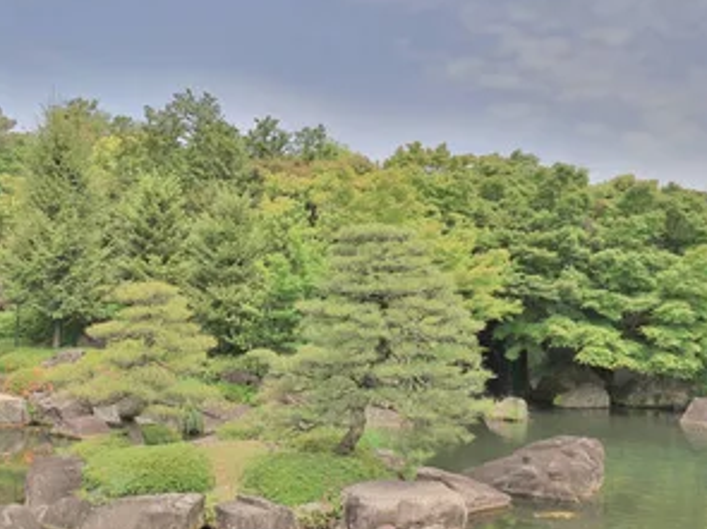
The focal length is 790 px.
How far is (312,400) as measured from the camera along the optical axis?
47.8ft

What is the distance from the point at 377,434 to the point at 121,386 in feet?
23.0

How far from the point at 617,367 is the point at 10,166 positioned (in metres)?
39.8

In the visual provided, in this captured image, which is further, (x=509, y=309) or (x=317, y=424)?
(x=509, y=309)

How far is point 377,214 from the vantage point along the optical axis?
2772 cm

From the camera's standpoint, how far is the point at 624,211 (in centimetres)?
3487

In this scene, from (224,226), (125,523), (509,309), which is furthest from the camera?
(509,309)

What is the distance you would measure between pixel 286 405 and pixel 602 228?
72.8 feet

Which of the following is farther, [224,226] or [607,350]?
[607,350]

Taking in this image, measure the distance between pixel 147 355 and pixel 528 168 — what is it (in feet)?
92.3

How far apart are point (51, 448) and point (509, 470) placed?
39.9ft

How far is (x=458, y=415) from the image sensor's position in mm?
14230

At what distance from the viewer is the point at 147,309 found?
1559 centimetres

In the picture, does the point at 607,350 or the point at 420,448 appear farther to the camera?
the point at 607,350

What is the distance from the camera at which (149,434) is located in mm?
18713

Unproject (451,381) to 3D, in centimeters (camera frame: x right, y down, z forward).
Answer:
(170, 208, 1412)

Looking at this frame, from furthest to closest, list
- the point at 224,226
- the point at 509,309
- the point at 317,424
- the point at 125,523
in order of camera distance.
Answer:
1. the point at 509,309
2. the point at 224,226
3. the point at 317,424
4. the point at 125,523

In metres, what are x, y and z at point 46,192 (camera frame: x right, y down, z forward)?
(-13.25, -3.14, 33.18)

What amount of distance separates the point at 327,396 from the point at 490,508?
446cm

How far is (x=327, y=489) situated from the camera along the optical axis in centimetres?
1400

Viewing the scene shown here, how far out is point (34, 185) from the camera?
3389 cm

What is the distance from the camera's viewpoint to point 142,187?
94.7 ft

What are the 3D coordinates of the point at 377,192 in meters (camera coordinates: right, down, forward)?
(0.80, -2.61, 29.83)
